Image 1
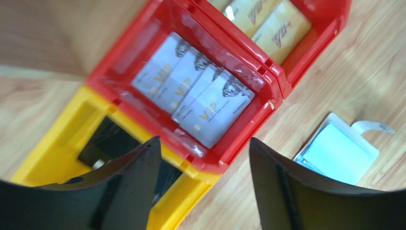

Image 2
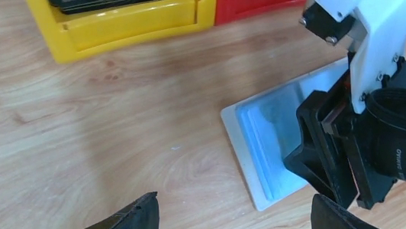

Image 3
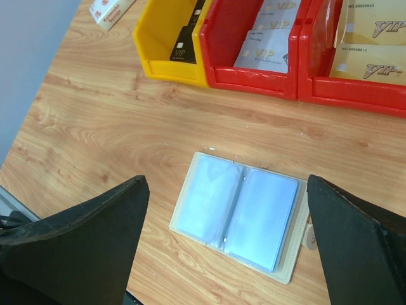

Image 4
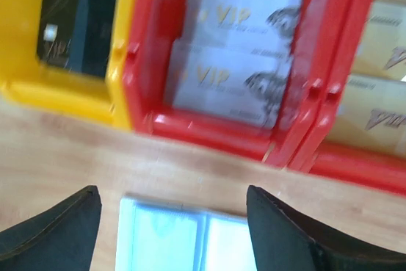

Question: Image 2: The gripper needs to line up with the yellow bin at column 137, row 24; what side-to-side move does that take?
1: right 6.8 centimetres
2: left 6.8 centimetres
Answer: 2: left 6.8 centimetres

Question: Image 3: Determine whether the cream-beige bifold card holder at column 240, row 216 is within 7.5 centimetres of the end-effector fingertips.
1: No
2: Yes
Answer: 1: No

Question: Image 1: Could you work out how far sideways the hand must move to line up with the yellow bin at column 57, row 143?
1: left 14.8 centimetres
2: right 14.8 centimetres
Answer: 1: left 14.8 centimetres

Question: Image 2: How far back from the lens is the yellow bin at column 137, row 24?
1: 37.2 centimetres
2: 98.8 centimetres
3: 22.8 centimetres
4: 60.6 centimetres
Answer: 3: 22.8 centimetres

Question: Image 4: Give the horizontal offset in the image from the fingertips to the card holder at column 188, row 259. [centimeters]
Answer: Right 2.0 centimetres.

